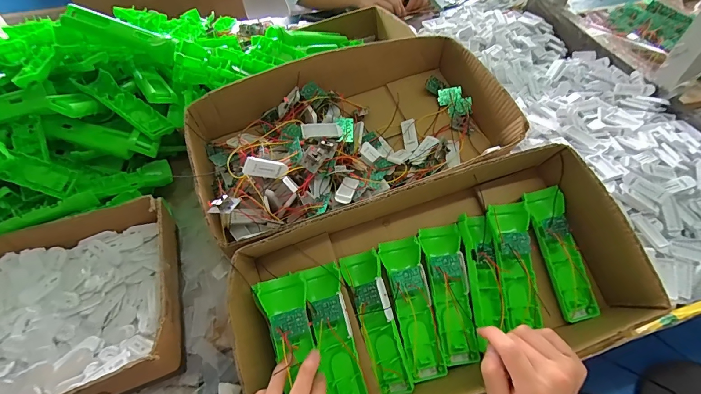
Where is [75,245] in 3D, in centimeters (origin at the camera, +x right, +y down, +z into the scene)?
(-36.5, 6.4, 46.7)

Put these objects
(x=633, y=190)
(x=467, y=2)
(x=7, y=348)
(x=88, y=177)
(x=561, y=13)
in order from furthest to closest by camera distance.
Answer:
(x=467, y=2), (x=561, y=13), (x=88, y=177), (x=633, y=190), (x=7, y=348)

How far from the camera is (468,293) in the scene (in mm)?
420

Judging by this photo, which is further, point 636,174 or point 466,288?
point 636,174

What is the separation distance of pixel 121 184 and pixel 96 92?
0.481 feet

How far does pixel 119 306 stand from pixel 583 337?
552 mm

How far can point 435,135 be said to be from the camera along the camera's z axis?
0.54 metres

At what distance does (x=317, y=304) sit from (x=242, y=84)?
1.099ft

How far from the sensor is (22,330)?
39.4 cm

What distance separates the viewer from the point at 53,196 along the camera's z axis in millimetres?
485

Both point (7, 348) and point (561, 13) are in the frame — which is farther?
point (561, 13)

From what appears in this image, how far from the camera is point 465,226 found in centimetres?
43.2

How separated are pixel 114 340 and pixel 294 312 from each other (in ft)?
0.70

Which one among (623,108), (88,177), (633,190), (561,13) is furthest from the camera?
(561,13)

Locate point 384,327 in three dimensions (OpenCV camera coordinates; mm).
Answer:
(39, 150, 403)

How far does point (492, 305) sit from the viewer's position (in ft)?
1.42

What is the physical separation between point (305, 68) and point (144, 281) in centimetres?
37.0

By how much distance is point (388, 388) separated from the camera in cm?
40.4

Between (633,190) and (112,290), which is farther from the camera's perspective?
(633,190)

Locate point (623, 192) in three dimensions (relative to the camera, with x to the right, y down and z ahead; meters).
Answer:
(0.373, -0.006, 0.480)

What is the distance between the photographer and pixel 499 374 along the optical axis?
32.8 cm

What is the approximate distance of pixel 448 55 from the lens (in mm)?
556

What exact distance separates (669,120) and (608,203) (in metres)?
0.33
